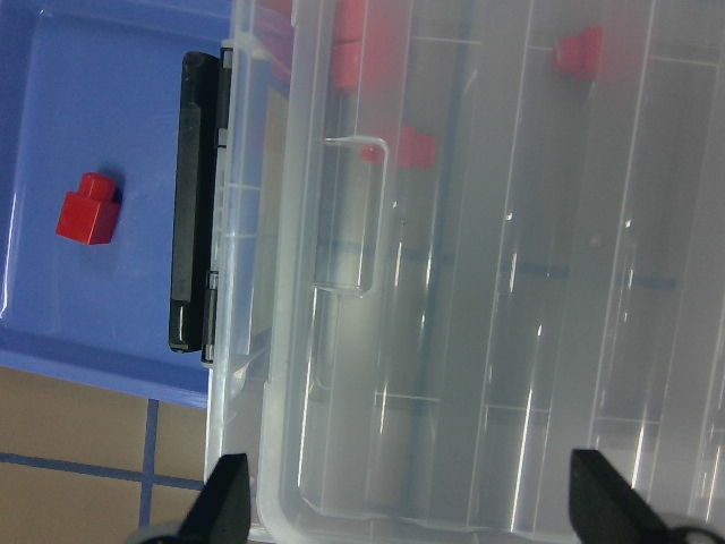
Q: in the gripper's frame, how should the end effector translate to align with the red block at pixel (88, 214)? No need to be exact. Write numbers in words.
left two hundred forty-four millimetres, then up seventy-five millimetres
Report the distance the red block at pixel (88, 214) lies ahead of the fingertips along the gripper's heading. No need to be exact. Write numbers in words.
two hundred eighty-three millimetres
